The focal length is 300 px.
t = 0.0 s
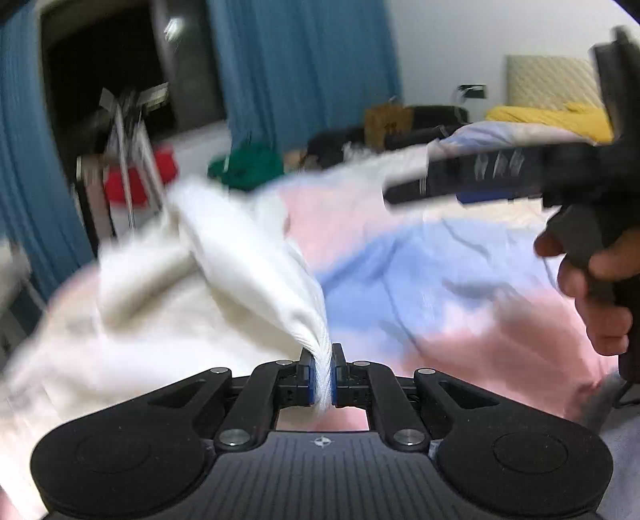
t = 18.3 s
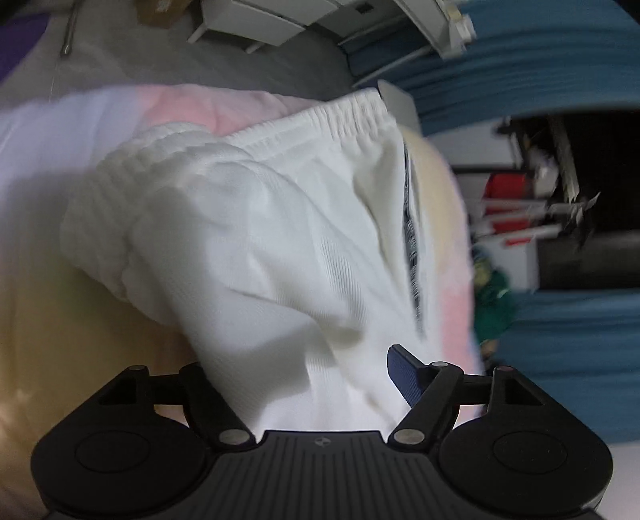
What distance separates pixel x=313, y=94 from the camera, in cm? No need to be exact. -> 139 centimetres.
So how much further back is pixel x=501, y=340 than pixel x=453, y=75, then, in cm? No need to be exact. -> 39 centimetres.
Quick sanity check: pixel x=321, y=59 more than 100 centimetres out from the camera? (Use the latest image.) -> Yes.
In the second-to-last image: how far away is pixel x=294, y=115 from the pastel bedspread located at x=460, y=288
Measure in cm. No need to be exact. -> 180 centimetres.
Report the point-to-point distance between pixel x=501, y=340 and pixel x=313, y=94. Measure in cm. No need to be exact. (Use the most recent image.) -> 195 centimetres.
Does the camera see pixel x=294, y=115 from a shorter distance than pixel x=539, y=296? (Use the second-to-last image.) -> No.
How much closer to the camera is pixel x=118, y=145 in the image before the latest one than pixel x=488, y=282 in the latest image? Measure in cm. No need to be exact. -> 51 centimetres.
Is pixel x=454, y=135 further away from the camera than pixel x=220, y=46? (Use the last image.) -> Yes.
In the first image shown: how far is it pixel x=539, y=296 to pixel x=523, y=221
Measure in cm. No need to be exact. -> 22 centimetres.
